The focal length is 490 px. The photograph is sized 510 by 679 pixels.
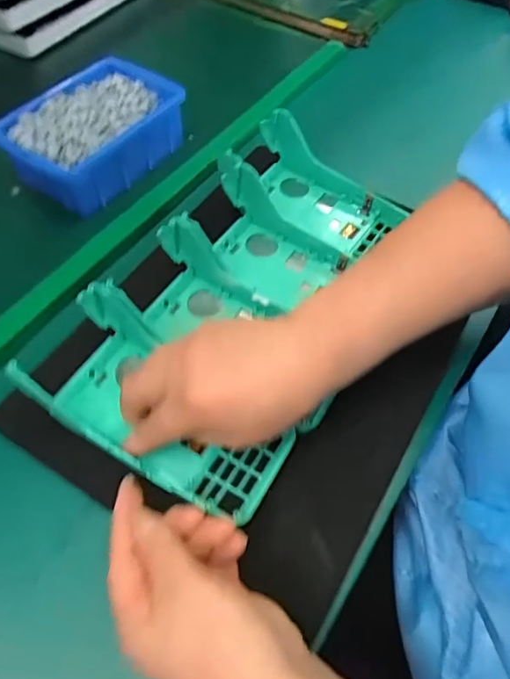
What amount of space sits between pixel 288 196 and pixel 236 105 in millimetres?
391

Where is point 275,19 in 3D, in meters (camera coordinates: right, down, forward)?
(0.027, -0.409, 0.626)

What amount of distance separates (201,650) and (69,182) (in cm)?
34.2

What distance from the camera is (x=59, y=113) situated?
40.5 cm

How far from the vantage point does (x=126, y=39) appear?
0.66 metres

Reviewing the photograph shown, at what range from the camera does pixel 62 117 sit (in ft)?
1.33

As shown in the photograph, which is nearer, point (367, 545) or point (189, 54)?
point (367, 545)

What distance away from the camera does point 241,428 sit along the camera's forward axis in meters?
0.28

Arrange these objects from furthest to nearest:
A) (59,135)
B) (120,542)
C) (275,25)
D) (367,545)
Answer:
(275,25), (59,135), (367,545), (120,542)

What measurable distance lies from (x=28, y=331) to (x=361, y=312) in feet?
0.88

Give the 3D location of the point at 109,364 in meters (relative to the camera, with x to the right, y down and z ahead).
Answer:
(-0.105, 0.018, 0.361)

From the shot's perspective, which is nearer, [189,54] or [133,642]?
[133,642]

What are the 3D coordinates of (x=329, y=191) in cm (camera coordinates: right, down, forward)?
(6.9, -13.7, 45.2)

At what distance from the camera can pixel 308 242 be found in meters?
0.41

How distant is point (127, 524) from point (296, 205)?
0.30m

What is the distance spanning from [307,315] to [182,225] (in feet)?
0.42

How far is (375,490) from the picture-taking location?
12.93 inches

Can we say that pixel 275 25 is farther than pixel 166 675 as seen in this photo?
Yes

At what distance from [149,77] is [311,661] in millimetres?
474

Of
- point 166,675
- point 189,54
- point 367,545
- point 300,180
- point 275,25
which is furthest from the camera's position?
point 189,54

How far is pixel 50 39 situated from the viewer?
0.58 metres

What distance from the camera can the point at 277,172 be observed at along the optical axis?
0.47 metres

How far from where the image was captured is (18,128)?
0.41 metres
